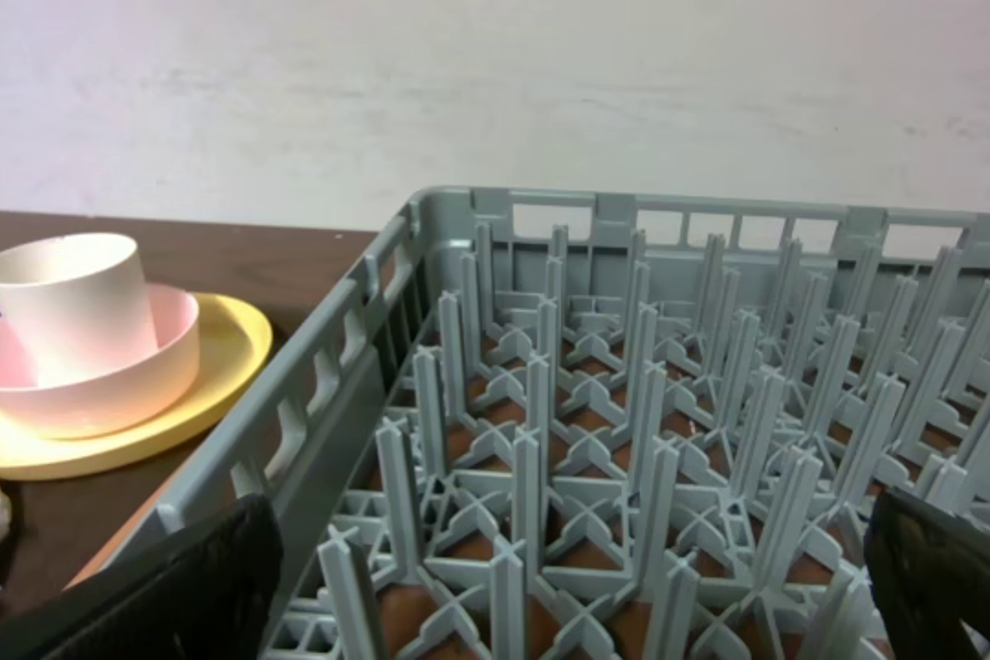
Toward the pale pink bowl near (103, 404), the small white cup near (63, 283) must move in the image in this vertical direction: down.
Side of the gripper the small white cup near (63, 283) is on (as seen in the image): left
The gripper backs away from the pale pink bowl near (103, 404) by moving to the right.
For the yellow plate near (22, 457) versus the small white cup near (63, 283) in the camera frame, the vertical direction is down.
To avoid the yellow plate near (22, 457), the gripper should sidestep right.
